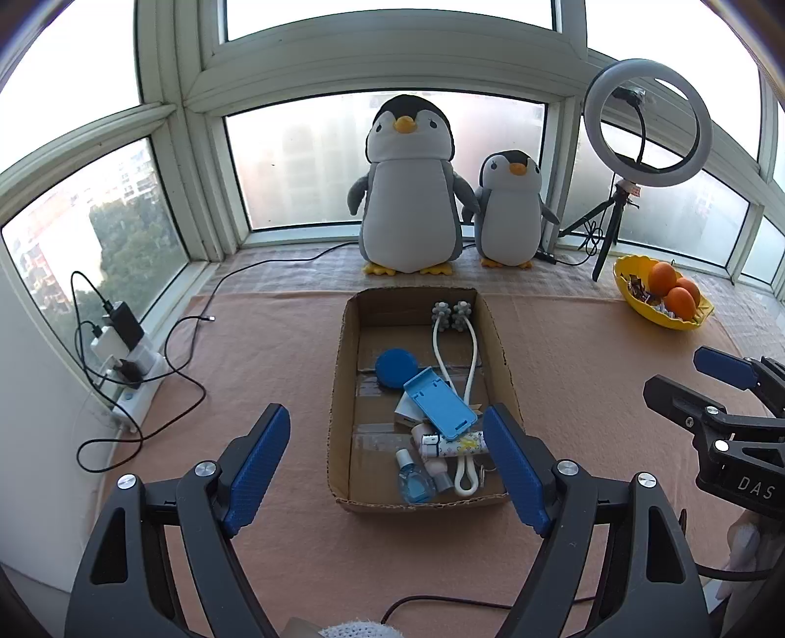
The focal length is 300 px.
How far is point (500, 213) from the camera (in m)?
0.463
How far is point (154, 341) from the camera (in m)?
0.403
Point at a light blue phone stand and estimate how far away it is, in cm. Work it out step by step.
Position in the image: (439, 401)
Edge pixels: (425, 416), (455, 391)
Span in pixels = sqrt((455 - 425)^2 + (416 - 391)^2) = 39 px
Actual span ≈ 3.8 cm
Distance = focal length * actual span / span in pixels = 300 * 3.8 / 39 = 29.2 cm
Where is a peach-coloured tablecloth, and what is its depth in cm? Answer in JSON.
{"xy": [265, 344], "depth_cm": 41.1}
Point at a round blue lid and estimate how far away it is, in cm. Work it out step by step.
Position in the image: (396, 368)
Edge pixels: (379, 385), (409, 352)
Span in pixels = sqrt((409 - 379)^2 + (385 - 352)^2) = 45 px
Actual span ≈ 5.3 cm
Distance = focal length * actual span / span in pixels = 300 * 5.3 / 45 = 35.3 cm
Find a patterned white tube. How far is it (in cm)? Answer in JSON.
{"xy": [454, 444], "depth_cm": 25.9}
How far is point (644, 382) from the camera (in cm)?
32.3
